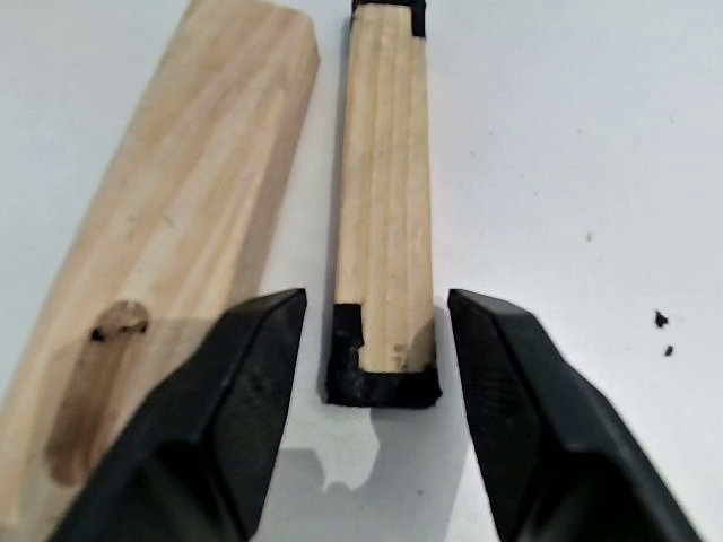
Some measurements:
Looking at this photo, is the spot at pixel (x=61, y=469) or the spot at pixel (x=394, y=296) farther from where the picture was taken? Answer in a sentence.
Depth comparison of the spot at pixel (x=61, y=469) and the spot at pixel (x=394, y=296): the farther is the spot at pixel (x=394, y=296).
Is the spot at pixel (x=235, y=183) set back farther from the camera than the spot at pixel (x=70, y=408)?
Yes
What's the distance from my viewpoint to the spot at pixel (x=260, y=192)? Answer in a sentence.
The distance from the camera to the spot at pixel (x=260, y=192) is 9.1 centimeters.
Quick one: depth of the spot at pixel (x=646, y=326)? Answer in a sentence.
The distance between the lens and the spot at pixel (x=646, y=326) is 10.0 centimeters.
What is the distance between the camera and the spot at pixel (x=391, y=259)? Answer in a sentence.
The spot at pixel (x=391, y=259) appears at a camera distance of 9.8 centimeters.
